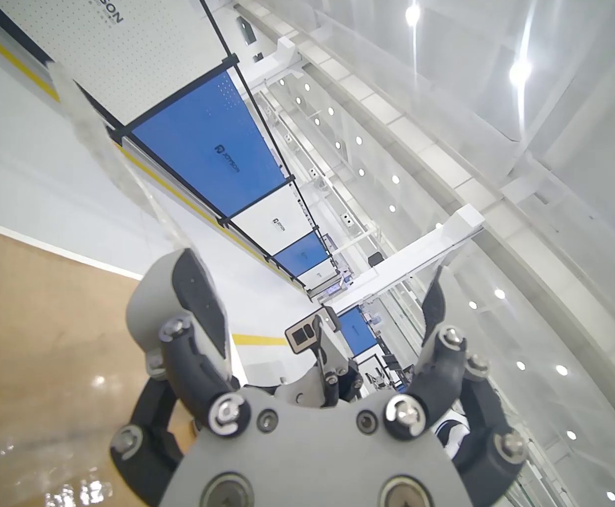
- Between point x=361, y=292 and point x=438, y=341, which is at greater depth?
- Point x=361, y=292.
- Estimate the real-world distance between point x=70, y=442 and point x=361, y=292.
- 20.6ft.
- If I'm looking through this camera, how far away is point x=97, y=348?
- 0.5ft.
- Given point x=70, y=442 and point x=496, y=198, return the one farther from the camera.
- Point x=496, y=198.
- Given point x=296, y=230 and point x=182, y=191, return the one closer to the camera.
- Point x=182, y=191.
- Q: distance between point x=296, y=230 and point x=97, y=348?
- 12.9ft.
